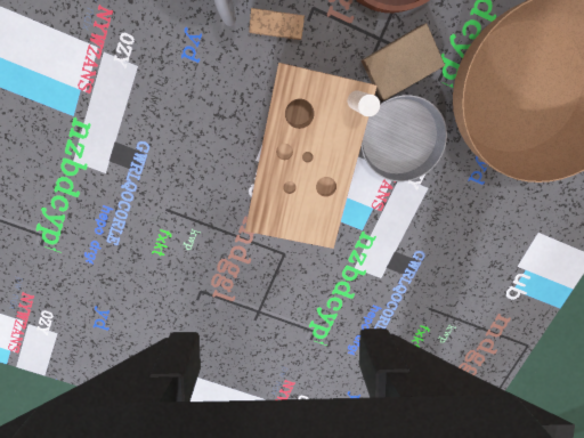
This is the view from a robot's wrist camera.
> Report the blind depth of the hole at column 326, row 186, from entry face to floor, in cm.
0.9
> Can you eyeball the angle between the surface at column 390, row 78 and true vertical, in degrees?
90
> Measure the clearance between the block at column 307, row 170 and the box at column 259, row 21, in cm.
2.5
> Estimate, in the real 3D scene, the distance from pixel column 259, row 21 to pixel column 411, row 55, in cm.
15.2
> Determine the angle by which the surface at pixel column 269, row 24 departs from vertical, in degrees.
90
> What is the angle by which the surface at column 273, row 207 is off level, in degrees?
0
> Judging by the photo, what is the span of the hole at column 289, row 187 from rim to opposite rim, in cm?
1.2
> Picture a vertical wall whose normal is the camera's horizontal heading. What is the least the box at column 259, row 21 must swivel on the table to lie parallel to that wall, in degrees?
7
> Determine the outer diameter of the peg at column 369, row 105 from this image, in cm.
1.7
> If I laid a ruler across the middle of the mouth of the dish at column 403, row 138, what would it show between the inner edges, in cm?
8.7
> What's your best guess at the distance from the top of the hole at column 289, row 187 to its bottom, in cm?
0.7
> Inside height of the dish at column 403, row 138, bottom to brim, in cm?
1.8
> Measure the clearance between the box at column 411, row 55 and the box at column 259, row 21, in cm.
6.5
